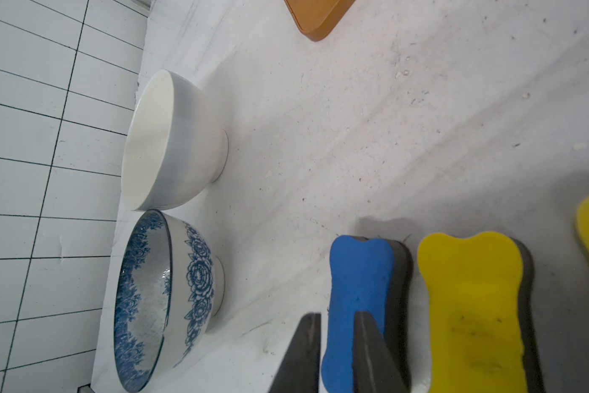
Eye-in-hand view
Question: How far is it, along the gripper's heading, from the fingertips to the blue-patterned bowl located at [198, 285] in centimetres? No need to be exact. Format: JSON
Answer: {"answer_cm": 8}

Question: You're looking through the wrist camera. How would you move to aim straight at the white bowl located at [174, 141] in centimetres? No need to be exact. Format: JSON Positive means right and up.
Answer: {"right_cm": -13, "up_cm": 1}

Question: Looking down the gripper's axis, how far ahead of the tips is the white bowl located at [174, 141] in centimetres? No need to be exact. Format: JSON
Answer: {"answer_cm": 14}

